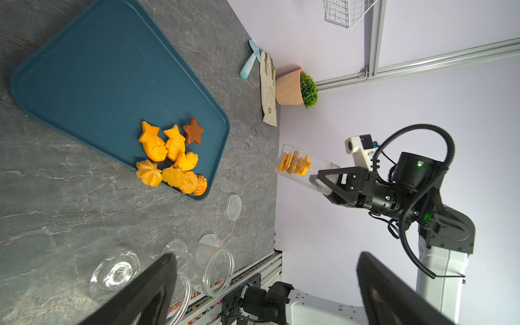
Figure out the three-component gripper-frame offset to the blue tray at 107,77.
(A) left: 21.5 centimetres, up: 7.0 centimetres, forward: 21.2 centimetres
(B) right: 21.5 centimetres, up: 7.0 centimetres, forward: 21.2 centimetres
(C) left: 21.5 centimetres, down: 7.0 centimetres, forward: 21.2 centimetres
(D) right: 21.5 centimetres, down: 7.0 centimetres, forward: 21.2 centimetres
A
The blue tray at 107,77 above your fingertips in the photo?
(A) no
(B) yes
B
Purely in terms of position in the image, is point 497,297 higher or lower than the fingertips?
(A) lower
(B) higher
A
